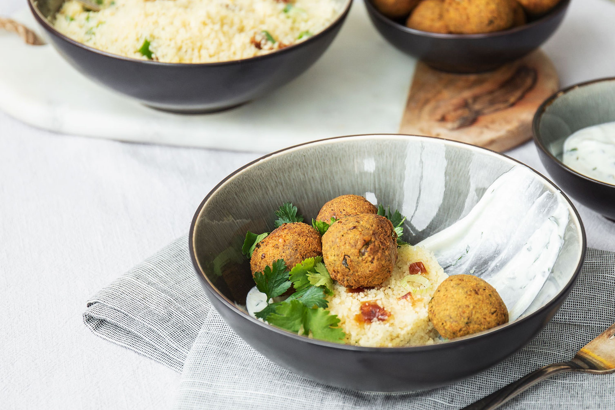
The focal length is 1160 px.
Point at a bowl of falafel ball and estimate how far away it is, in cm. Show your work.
Location: (387, 257)
Edge pixels: (192, 257), (581, 260)
Apparent size = sqrt((581 - 192)**2 + (260 - 257)**2) = 389 px
Physical size ~ 19.6 cm
Depth = focal length * physical size / apparent size = 1160 * 19.6 / 389 = 58.4 cm
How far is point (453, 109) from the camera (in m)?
0.801
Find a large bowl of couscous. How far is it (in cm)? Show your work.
Location: (194, 8)
Edge pixels: (32, 10), (350, 5)
Apparent size = sqrt((350 - 32)**2 + (10 - 5)**2) = 318 px
Physical size ~ 21.8 cm
Depth = focal length * physical size / apparent size = 1160 * 21.8 / 318 = 79.5 cm
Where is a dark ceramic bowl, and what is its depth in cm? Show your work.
Location: (393, 185)
Edge pixels: (193, 232), (578, 269)
Apparent size = sqrt((578 - 193)**2 + (269 - 232)**2) = 387 px
Physical size ~ 20.3 cm
Depth = focal length * physical size / apparent size = 1160 * 20.3 / 387 = 60.8 cm
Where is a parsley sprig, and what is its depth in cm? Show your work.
Location: (302, 300)
Edge pixels: (269, 267), (339, 341)
Apparent size = sqrt((339 - 269)**2 + (341 - 267)**2) = 102 px
Physical size ~ 4.9 cm
Depth = focal length * physical size / apparent size = 1160 * 4.9 / 102 = 55.7 cm
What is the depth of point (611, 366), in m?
0.572
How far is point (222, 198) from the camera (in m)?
0.596
